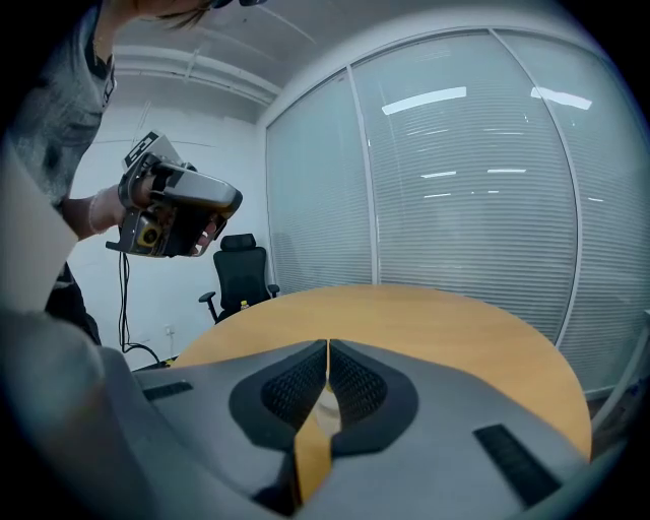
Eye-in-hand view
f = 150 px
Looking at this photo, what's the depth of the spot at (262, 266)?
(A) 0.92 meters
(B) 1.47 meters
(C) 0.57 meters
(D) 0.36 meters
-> (B) 1.47 meters
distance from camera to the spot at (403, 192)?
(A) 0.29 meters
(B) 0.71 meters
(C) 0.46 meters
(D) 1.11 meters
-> (B) 0.71 meters
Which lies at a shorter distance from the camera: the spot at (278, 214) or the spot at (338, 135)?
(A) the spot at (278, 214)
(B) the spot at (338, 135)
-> (B) the spot at (338, 135)
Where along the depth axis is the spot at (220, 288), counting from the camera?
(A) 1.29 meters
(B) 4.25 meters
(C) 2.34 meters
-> (A) 1.29 meters
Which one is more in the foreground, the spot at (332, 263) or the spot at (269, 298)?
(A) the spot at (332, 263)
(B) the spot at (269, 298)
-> (A) the spot at (332, 263)
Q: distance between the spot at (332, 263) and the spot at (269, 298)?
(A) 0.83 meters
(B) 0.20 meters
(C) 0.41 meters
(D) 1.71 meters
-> (A) 0.83 meters
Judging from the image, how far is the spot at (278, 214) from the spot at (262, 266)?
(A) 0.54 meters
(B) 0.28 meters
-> (A) 0.54 meters
